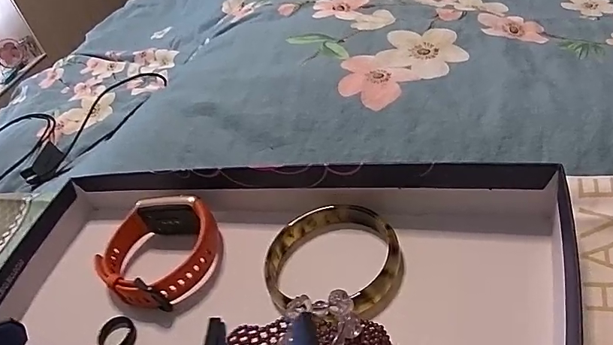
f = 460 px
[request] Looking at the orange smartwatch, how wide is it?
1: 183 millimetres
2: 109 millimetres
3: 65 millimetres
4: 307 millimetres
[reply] 3
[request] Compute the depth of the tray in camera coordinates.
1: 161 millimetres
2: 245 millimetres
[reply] 1
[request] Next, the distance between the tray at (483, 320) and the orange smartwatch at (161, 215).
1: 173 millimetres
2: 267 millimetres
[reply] 1
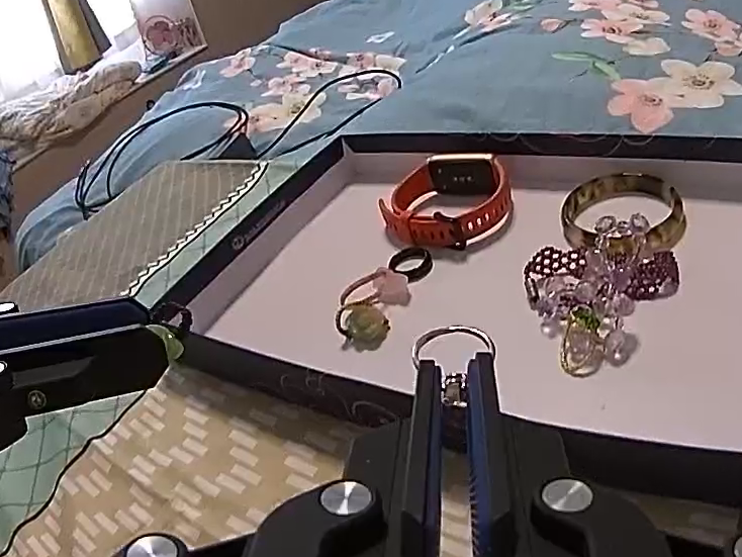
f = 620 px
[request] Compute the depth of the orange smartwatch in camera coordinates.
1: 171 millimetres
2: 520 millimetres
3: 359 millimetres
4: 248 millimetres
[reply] 3
